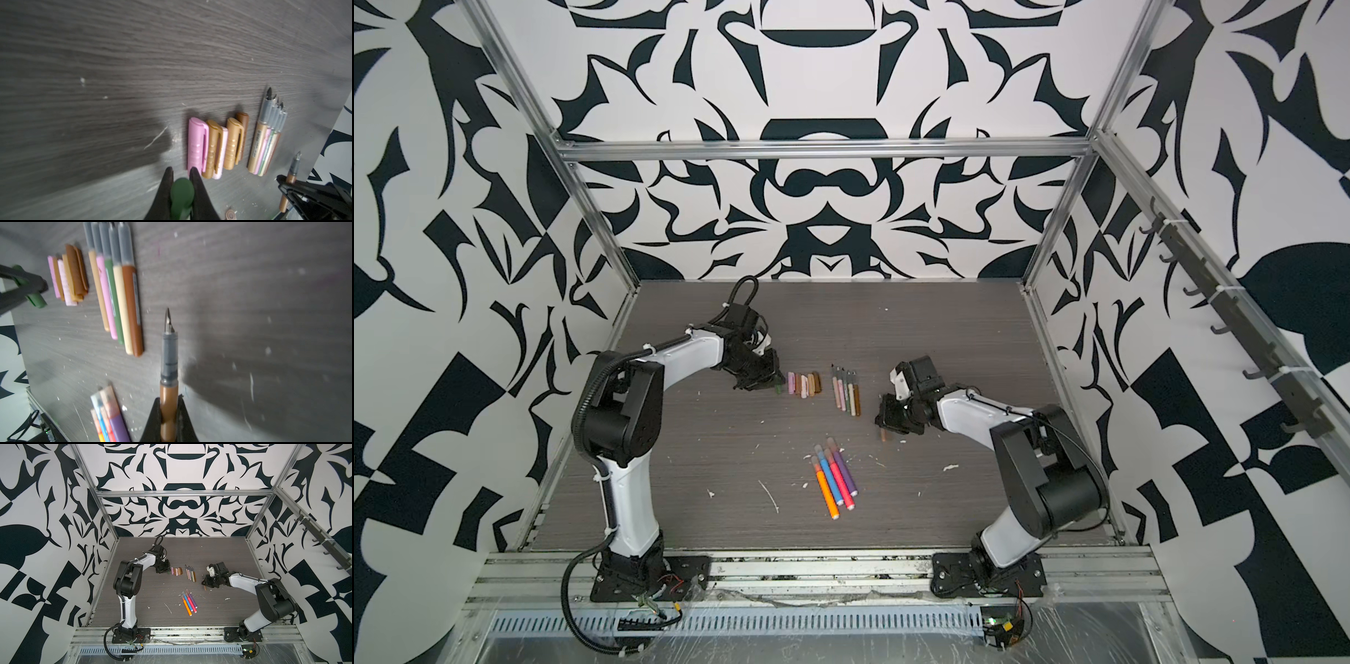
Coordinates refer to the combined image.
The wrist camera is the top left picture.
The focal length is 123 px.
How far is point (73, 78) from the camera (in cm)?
6.1
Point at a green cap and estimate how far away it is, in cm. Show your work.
Location: (181, 192)
Edge pixels: (170, 198), (193, 198)
Apparent size = 193 - 170 = 23 px
Real size: about 1.2 cm
Distance from the camera = focal length * real size / apparent size = 123 * 1.2 / 23 = 6.4 cm
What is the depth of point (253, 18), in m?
0.106
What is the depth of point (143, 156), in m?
0.094
